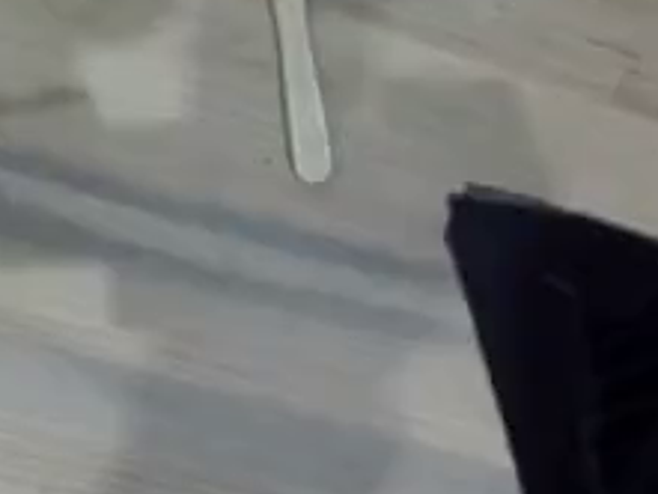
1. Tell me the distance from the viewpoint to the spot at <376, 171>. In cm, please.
40.0 cm.
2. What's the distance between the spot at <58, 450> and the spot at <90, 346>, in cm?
4.2 cm.
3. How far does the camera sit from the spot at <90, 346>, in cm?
39.2 cm.
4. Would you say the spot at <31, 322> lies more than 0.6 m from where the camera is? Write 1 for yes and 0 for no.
0
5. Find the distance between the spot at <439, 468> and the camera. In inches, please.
17.4 in.
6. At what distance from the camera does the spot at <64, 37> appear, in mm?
357 mm.
